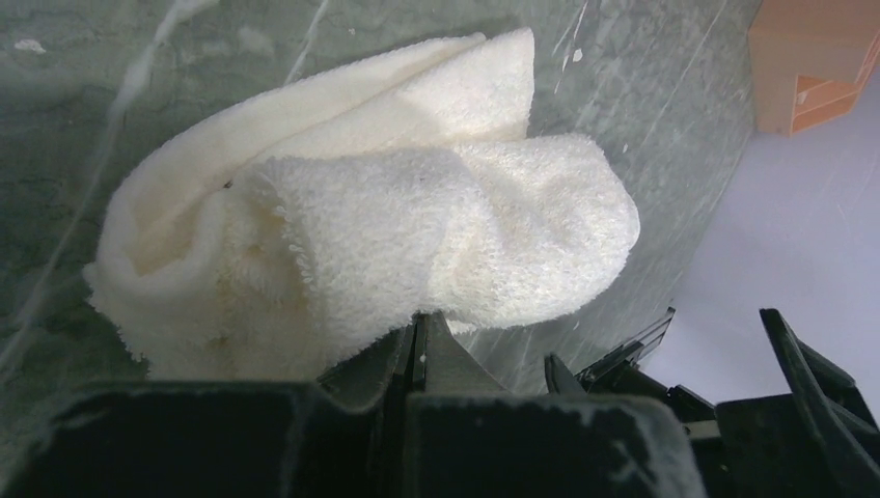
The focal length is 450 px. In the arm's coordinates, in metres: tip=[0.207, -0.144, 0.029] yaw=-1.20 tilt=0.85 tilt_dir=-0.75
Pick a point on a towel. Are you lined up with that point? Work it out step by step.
Towel: pixel (358, 202)
Spot straight below the gripper: (420, 304)
Error right in the picture ≈ -0.025 m
Error up in the picture ≈ 0.047 m
Picture right, in the arm's axes = (cos(yaw), sin(yaw)) = (cos(-1.20), sin(-1.20)) = (0.362, -0.932)
Picture up, in the arm's axes = (-sin(yaw), cos(yaw)) = (0.932, 0.362)
Move = error right × picture right + error up × picture up = -0.025 × (0.362, -0.932) + 0.047 × (0.932, 0.362) = (0.035, 0.040) m
New position = tip + move = (0.207, -0.144) + (0.035, 0.040) = (0.242, -0.104) m
Distance to move = √(0.035² + 0.040²) = 0.053 m
Lined up (within 0.02 m)? 0.053 ≥ 0.02, so no
